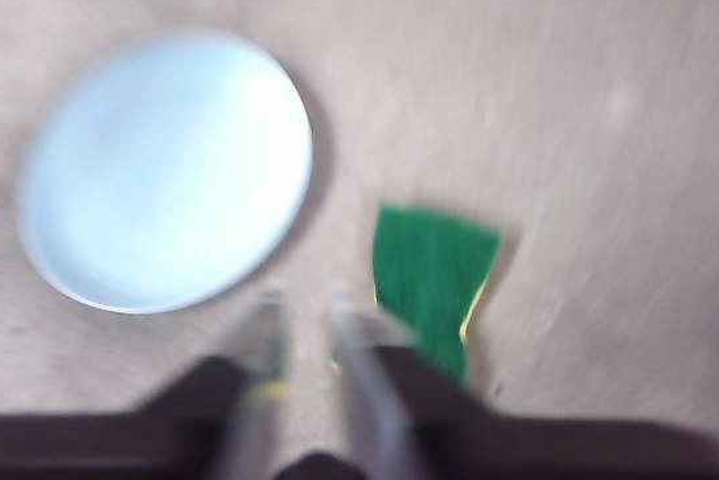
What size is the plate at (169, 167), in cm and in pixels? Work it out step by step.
True size ~ 20.1 cm
Opposite edges: (32, 263), (296, 92)
Size in the image = sqrt((296 - 32)**2 + (263 - 92)**2) = 315 px
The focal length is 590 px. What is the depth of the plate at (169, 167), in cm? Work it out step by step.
Distance from the camera = focal length * true size / size in the image = 590 * 20.1 / 315 = 37.6 cm
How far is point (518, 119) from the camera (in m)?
0.377
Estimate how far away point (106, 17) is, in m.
0.502
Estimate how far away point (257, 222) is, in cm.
37.6
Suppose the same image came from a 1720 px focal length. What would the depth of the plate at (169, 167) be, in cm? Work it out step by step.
Distance from the camera = focal length * true size / size in the image = 1720 * 20.1 / 315 = 109.8 cm
